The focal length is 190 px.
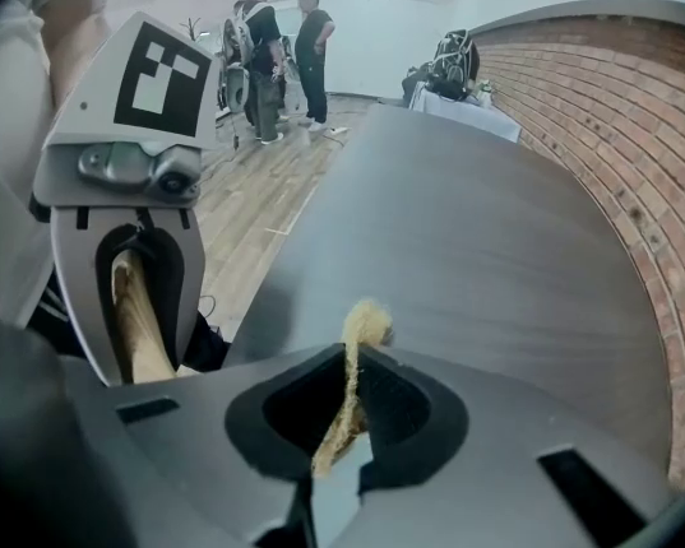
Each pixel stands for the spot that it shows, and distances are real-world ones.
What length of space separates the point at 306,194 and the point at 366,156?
47.40 inches

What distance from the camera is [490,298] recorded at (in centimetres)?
15.9

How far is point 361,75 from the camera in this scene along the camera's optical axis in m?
2.37

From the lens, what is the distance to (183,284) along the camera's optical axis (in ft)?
0.36

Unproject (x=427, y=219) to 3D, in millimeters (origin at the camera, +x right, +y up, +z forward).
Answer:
(101, 63, 209)

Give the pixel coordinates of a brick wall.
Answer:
[620,145]

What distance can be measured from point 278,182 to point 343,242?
5.037 feet

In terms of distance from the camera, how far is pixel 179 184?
0.291ft

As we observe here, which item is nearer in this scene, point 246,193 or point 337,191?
point 337,191

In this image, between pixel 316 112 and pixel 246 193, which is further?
pixel 316 112

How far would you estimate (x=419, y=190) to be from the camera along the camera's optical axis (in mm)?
236

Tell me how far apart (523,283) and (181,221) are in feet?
1.06

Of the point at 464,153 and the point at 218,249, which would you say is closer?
the point at 464,153

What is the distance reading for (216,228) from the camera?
118.3 cm

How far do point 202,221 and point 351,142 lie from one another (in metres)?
1.41

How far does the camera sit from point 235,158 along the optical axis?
1654 millimetres

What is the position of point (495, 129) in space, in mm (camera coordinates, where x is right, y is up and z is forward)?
(836, 764, 690)

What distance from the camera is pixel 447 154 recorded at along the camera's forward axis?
11.85 inches
